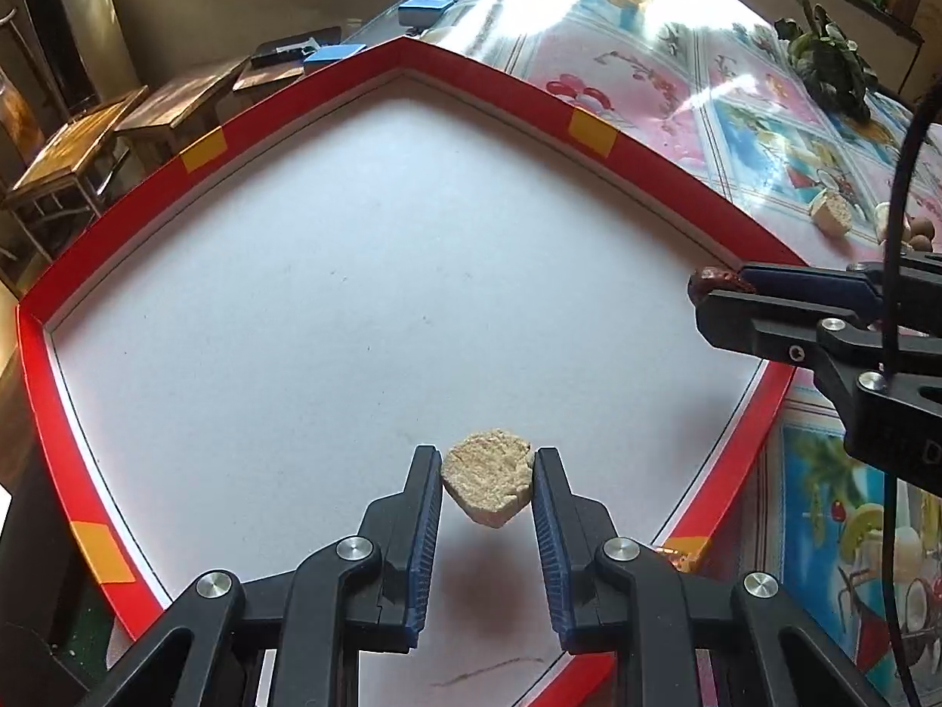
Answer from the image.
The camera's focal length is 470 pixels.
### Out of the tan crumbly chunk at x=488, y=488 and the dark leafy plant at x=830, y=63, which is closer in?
tan crumbly chunk

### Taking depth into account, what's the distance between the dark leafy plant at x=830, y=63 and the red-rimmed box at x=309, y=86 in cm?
50.5

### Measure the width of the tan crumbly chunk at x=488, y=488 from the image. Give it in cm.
2.5

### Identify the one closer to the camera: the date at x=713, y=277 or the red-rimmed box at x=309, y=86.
date

